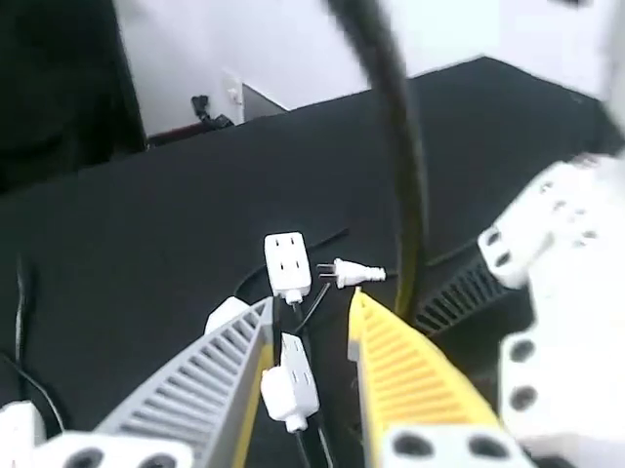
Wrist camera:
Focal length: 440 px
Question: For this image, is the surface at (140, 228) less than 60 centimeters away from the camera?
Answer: yes

